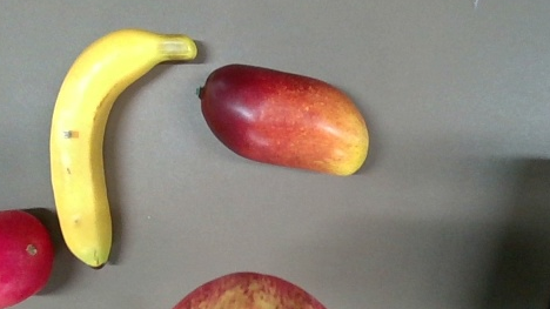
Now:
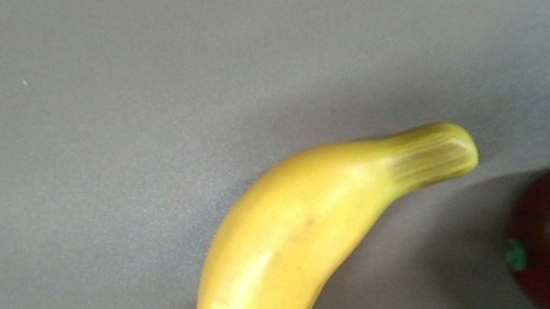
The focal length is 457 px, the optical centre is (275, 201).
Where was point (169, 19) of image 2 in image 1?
out of view
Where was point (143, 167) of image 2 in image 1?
[64, 9]
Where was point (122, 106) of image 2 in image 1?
out of view
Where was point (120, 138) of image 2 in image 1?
out of view
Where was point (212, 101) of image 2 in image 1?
out of view
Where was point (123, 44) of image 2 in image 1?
out of view
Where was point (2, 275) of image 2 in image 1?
out of view
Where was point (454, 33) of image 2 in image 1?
out of view
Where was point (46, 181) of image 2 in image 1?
out of view
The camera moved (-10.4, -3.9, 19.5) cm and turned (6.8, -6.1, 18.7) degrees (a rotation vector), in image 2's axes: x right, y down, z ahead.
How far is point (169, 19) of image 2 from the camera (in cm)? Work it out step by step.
Match in image 1: out of view, so can't triangulate
Depth ≈ 17.9 cm
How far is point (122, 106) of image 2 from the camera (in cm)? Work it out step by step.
Match in image 1: out of view, so can't triangulate
Depth ≈ 18.5 cm
